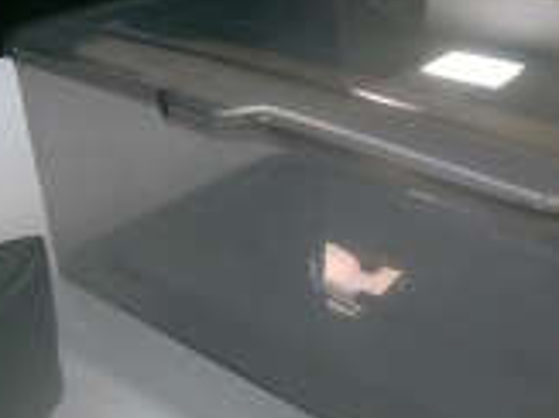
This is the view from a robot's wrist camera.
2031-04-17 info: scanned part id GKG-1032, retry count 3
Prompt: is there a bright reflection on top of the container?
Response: yes, there's a bright white reflection on top of it.

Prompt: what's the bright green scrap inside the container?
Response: it's pale pinkish-orange, not green.

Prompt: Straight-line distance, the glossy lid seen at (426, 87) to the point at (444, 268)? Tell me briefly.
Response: That's roughly 5.5 cm.

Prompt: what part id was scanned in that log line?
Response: the scanned part id was GKG-1032.

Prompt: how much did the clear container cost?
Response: i can't tell what it cost from a photo.

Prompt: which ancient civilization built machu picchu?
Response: the inca

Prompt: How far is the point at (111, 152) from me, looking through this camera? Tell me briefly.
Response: Its depth is about 25.8 cm.

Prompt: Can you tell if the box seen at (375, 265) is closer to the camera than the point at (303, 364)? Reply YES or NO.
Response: YES.

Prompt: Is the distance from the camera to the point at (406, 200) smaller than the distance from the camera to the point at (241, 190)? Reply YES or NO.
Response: YES.

